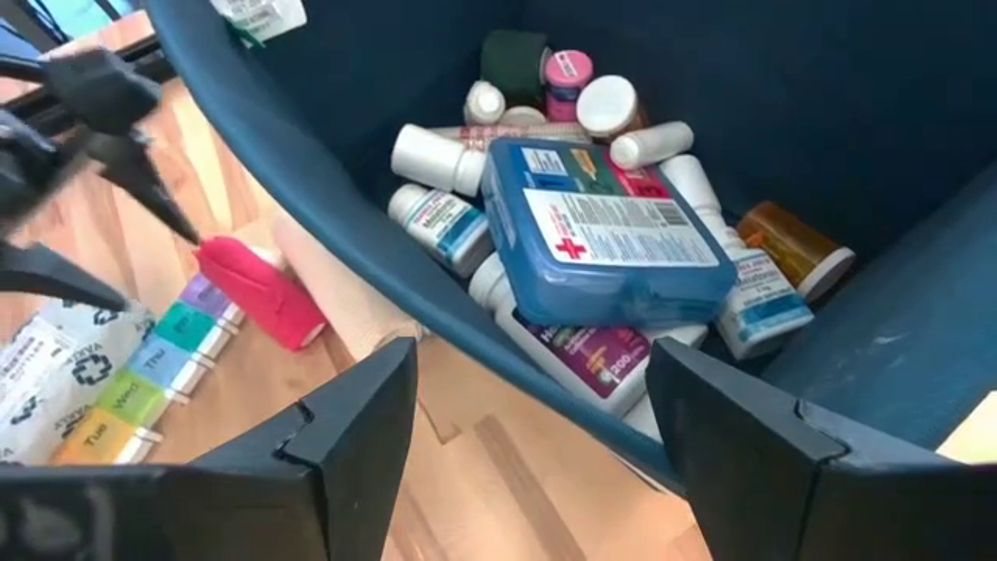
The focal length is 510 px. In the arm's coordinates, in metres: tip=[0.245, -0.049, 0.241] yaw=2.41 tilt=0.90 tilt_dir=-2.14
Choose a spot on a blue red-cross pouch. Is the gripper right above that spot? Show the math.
Blue red-cross pouch: at (608, 220)
Going straight down, the gripper lands at: (592, 505)
Offset right in the picture ≈ 0.027 m
Offset up in the picture ≈ 0.153 m
Picture right, in the arm's axes = (cos(yaw), sin(yaw)) = (cos(2.41), sin(2.41)) = (-0.744, 0.668)
Picture up, in the arm's axes = (-sin(yaw), cos(yaw)) = (-0.668, -0.744)
Move = offset right * picture right + offset up * picture up = 0.027 * (-0.744, 0.668) + 0.153 * (-0.668, -0.744) = (-0.122, -0.096) m
Target = tip + move = (0.245, -0.049) + (-0.122, -0.096) = (0.123, -0.145) m
Distance to move = sqrt((-0.122)^2 + (-0.096)^2) = 0.155 m
Lined up (within 0.02 m)? 0.155 >= 0.02, so no
